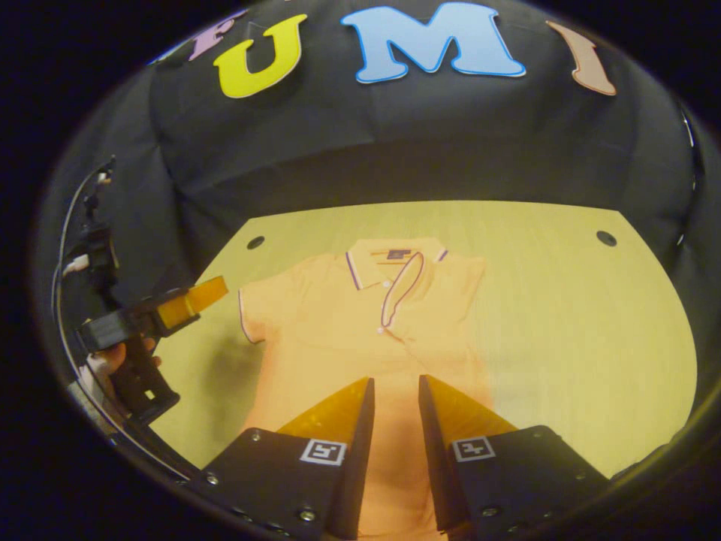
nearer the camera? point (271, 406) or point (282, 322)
Point (271, 406).
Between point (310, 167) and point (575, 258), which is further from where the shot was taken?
Point (310, 167).
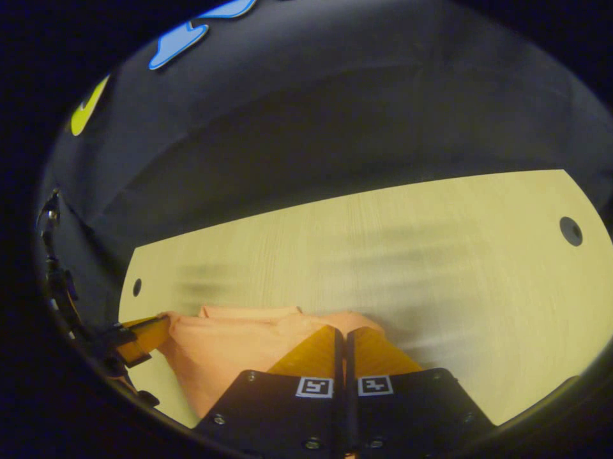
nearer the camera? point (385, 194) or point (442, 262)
Point (442, 262).
